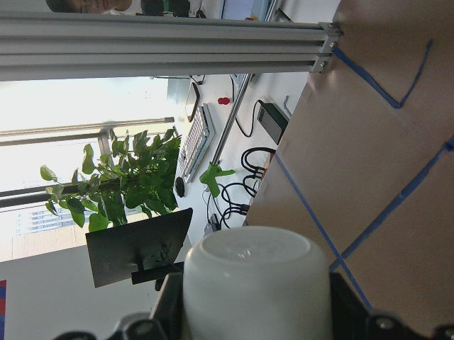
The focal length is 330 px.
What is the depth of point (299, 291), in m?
0.112
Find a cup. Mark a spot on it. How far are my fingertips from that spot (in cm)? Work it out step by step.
Where the fingertips would meet: at (252, 288), depth ≈ 16.0 cm
Cup: at (256, 282), depth ≈ 10.9 cm
Ahead = object depth − fingertip depth = 10.9 − 16.0 = -5.1 cm
Right of the fingertips ≈ -0.3 cm
Down from the fingertips ≈ -2.0 cm
Straight-line distance = √(ahead² + right² + down²) = √((-5.1)² + (-0.3)² + (-2.0)²) = 5.5 cm
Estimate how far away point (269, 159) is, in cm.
78.7
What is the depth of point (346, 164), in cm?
49.2
